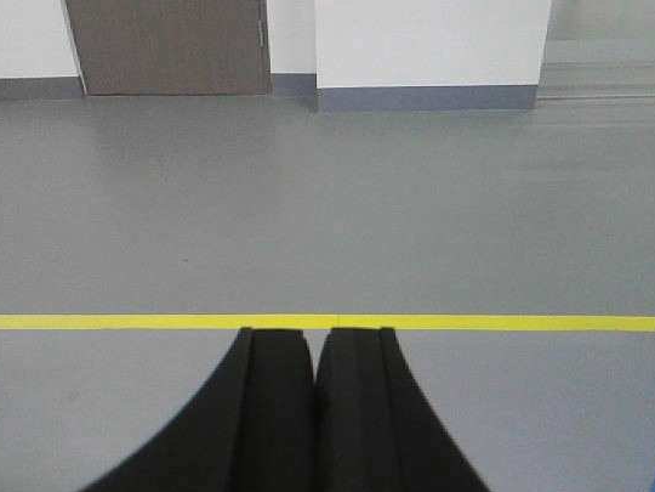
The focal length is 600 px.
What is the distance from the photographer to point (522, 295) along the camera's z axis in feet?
5.068

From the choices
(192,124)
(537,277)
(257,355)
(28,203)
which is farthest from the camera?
(192,124)

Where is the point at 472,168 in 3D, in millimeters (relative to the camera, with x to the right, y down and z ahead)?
(521, -281, 2154)

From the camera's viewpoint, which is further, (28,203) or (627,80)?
(627,80)

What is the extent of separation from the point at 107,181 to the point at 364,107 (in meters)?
1.154

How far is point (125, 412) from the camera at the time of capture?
1256mm

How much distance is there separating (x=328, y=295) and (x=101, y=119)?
65.90 inches

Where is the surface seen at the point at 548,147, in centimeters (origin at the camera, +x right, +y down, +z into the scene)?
(84.3, -37.6, 228.6)

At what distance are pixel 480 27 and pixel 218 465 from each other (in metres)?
2.630

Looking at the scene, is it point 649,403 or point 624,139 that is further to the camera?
point 624,139

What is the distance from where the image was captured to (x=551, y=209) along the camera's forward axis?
1896 mm

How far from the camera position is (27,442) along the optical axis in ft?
3.932

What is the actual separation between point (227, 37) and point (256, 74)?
216 millimetres

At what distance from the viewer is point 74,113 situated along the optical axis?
2.758 m

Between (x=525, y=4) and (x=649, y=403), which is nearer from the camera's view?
(x=649, y=403)

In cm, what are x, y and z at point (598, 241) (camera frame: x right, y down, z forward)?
(77.9, -1.5, 174.1)

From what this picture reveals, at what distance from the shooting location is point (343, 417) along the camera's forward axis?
0.330ft

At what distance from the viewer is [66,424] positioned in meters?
1.235

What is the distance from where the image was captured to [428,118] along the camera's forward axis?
256.1 cm

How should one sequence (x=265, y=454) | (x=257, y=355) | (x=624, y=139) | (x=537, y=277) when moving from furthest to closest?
(x=624, y=139) → (x=537, y=277) → (x=257, y=355) → (x=265, y=454)

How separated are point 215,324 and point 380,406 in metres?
1.413

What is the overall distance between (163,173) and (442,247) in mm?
1088

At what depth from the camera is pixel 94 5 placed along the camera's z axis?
2.707m
